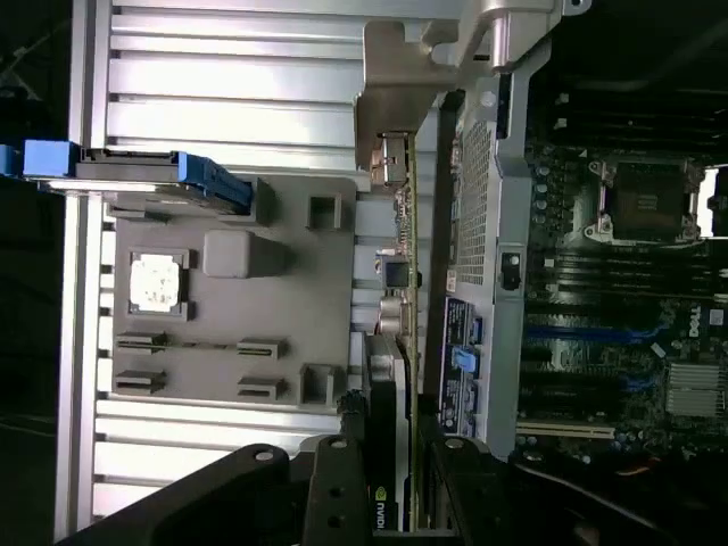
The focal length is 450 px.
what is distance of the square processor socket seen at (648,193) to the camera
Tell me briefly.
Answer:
15 inches.
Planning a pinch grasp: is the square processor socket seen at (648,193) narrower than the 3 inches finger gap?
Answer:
Yes
